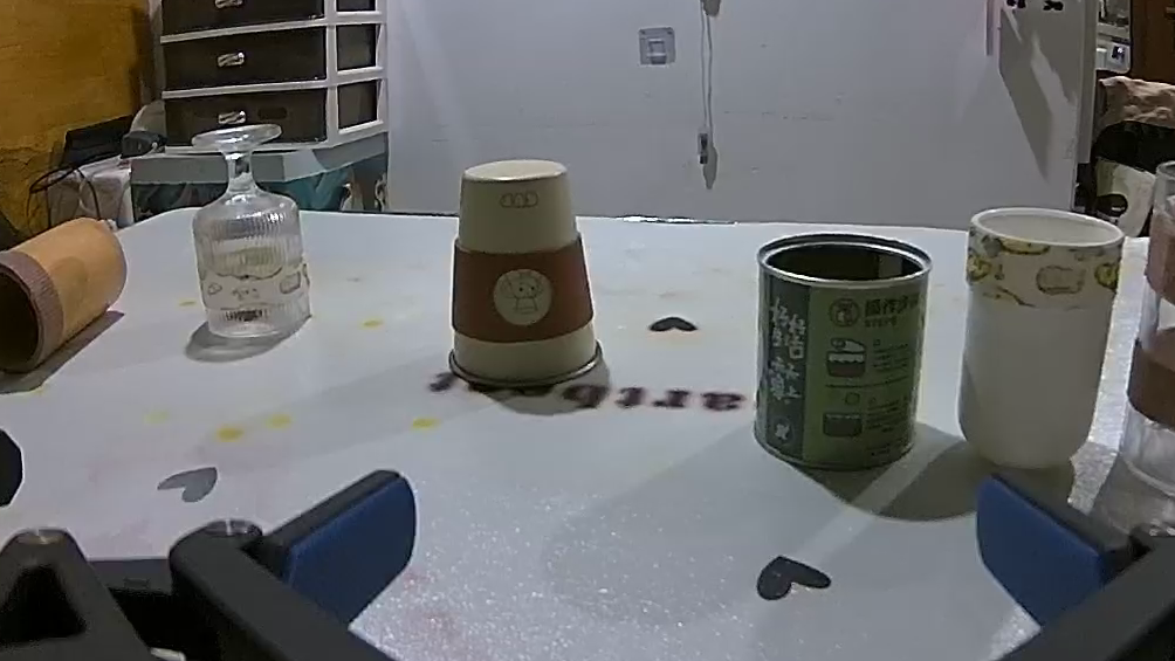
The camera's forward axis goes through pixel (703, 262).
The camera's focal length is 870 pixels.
- What are the coordinates, in m, of the cup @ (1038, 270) in a camera-centered frame with axes x forward, y left, z up?
= (0.307, -0.124, -0.003)
